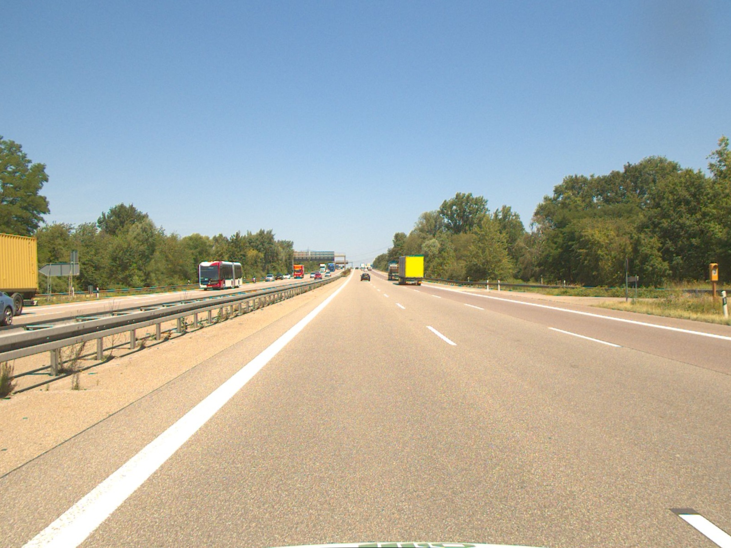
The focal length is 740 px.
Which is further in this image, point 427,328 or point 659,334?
point 427,328

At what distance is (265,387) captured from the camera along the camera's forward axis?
9954 millimetres

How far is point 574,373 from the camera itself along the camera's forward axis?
1183 cm

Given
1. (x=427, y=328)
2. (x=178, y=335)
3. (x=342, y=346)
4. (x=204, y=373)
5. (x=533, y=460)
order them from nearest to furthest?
(x=533, y=460), (x=204, y=373), (x=342, y=346), (x=178, y=335), (x=427, y=328)

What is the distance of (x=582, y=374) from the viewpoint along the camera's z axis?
1162 cm

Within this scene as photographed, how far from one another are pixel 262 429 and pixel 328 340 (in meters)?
9.98

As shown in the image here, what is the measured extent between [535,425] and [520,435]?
1.99 ft

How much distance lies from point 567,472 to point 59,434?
15.2 feet

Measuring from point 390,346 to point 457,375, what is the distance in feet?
15.0

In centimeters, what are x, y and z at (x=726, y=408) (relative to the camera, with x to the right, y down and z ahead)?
(437, 155, 886)

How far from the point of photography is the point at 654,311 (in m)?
31.5

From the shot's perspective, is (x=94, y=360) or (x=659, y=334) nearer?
(x=94, y=360)

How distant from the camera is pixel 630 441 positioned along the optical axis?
6935 mm

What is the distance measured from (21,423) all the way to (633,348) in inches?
496

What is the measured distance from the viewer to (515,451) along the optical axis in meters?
6.51

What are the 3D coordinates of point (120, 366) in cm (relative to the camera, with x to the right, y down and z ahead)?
(-412, 148, 1250)

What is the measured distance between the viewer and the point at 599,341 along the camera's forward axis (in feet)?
57.7

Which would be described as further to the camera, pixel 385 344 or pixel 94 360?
pixel 385 344

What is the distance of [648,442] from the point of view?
6.97 metres

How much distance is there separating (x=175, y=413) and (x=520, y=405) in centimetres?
399

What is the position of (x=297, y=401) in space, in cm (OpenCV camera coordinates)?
(-82, 147, 899)

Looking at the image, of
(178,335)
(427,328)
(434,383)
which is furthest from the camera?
(427,328)

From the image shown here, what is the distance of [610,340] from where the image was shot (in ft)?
59.0
